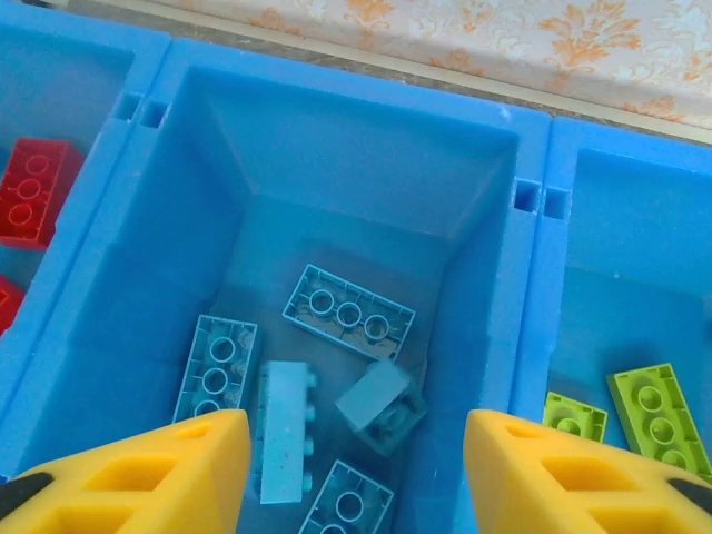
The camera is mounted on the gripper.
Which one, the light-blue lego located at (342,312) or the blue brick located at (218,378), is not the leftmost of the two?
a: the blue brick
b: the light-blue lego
b
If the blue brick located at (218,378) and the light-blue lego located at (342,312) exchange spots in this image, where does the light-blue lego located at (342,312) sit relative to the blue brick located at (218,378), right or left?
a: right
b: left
b
